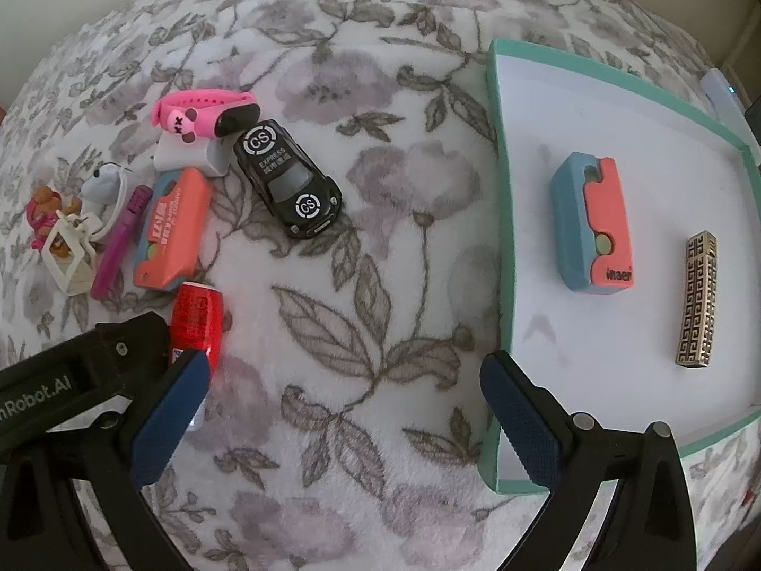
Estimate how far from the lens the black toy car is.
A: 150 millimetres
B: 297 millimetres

A

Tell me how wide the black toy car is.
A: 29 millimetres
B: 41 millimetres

A

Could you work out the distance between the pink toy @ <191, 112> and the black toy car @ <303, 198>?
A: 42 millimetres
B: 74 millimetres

B

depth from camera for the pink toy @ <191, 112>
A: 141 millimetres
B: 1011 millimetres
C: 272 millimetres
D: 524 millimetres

A

